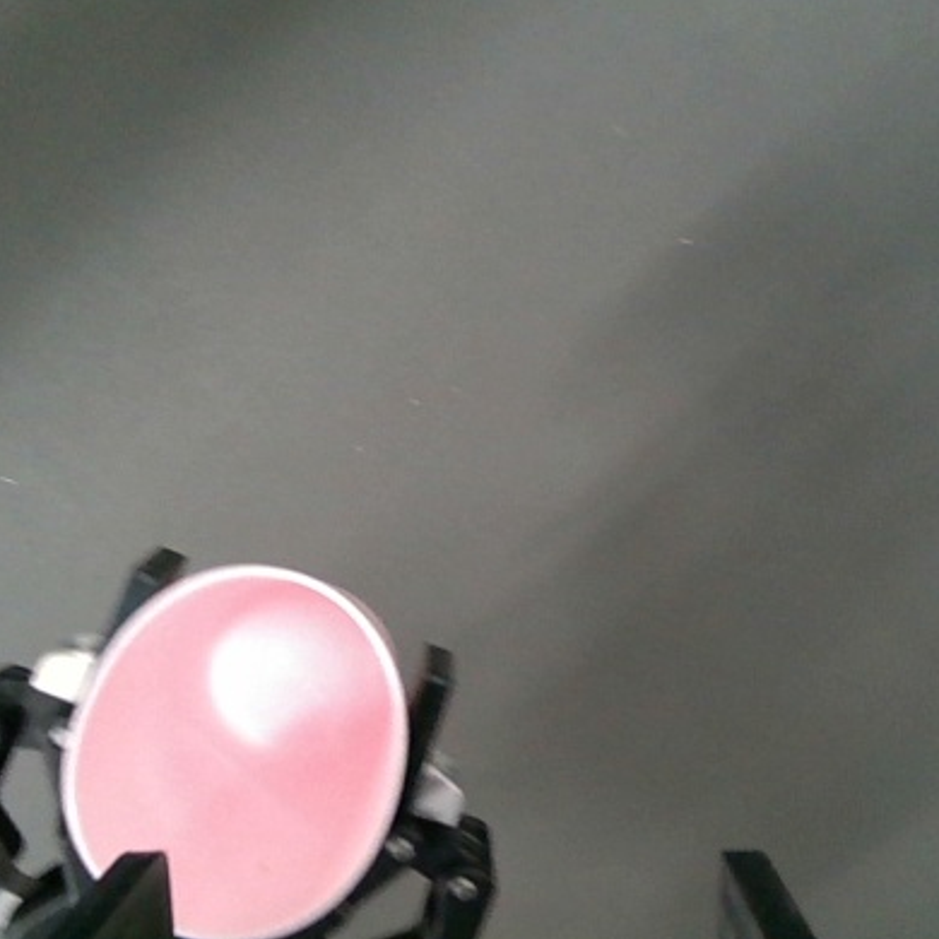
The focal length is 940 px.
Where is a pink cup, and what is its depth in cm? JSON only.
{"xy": [237, 730], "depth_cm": 21.9}
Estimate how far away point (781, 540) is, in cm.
52.9
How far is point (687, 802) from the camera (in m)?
0.600
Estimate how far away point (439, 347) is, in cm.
49.6
